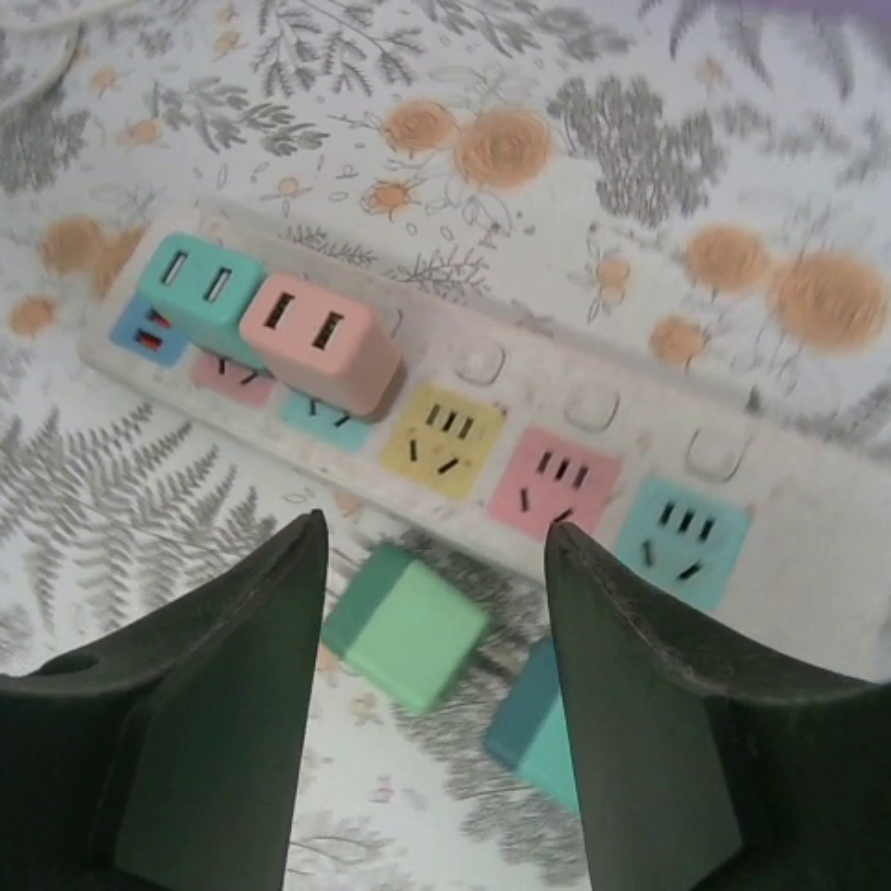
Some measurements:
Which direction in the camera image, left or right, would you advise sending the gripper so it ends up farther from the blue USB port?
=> right
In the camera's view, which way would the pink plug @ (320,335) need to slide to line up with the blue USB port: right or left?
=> left
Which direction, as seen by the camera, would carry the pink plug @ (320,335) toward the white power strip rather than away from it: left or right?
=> right
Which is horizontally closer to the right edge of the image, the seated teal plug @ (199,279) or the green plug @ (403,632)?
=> the green plug
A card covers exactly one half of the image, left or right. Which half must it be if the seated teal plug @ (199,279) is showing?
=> right
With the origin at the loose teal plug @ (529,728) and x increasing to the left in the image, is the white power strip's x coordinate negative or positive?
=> negative
